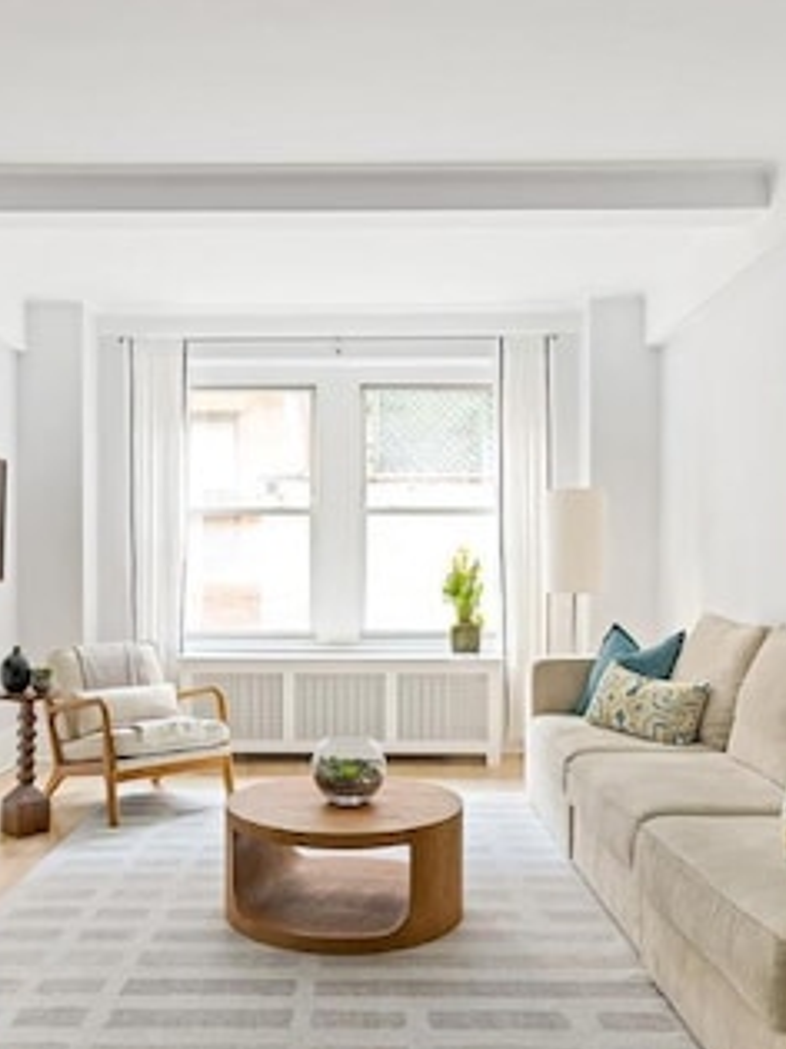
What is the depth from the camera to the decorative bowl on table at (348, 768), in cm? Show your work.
Edges: (310, 771), (387, 771)
Real size across the line of sight ≈ 25.3 cm
Size in pixels = 387 - 310 = 77 px
Focal length ≈ 1040 px
Depth = focal length · real size / size in pixels = 1040 · 25.3 / 77 = 341.7 cm
